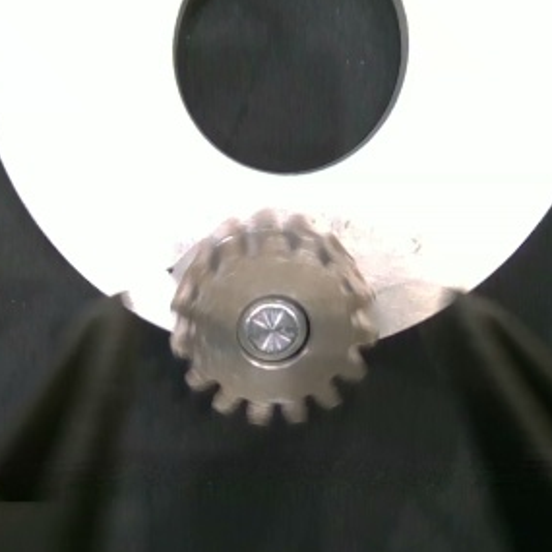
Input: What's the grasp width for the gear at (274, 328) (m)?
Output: around 0.037 meters
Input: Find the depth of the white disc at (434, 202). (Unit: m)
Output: around 0.145 meters
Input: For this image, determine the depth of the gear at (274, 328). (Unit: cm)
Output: around 11.8 centimeters
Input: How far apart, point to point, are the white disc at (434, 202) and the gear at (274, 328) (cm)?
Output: around 5.5 centimeters
